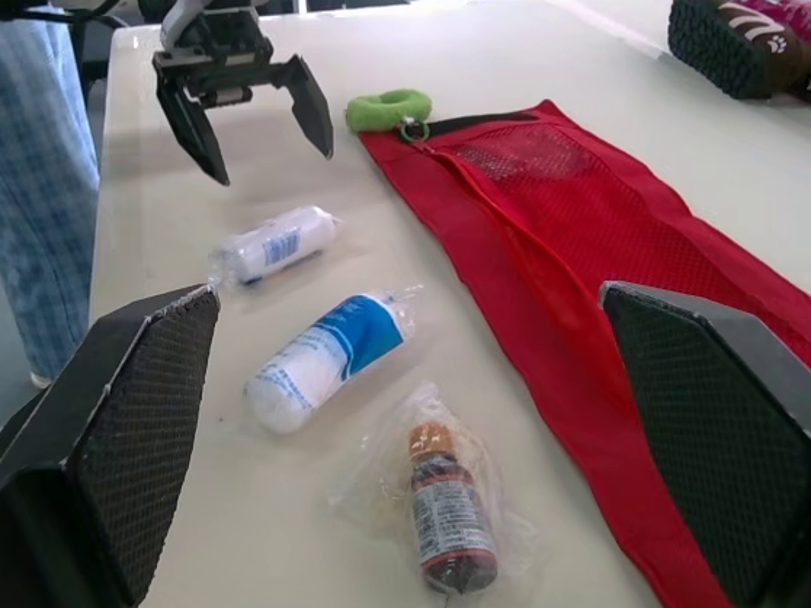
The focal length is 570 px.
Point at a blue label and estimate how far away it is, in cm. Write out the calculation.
Pixel: (362, 326)
Opposite edges: (339, 306), (374, 359)
Apparent size = √((374 - 339)² + (359 - 306)²) = 64 px
Physical size ≈ 3.2 cm
Distance = focal length × physical size / apparent size = 570 × 3.2 / 64 = 28.5 cm
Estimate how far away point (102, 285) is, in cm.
34.0
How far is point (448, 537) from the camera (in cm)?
21.1
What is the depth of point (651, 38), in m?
0.654
